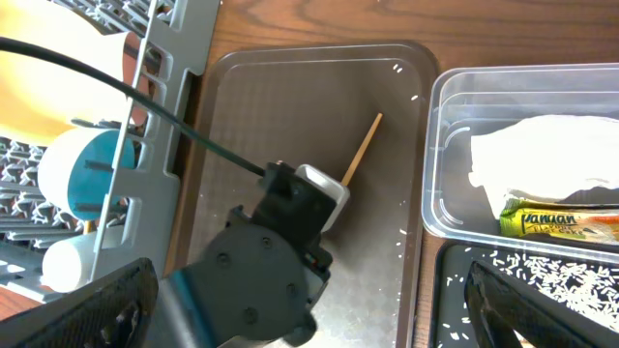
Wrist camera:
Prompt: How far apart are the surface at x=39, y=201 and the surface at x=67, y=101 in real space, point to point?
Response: 199 mm

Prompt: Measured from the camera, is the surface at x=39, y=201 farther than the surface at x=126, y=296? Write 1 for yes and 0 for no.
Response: 1

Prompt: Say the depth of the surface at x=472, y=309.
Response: 92 mm

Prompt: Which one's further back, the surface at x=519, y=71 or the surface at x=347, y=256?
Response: The surface at x=347, y=256

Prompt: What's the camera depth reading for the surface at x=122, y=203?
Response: 374 mm

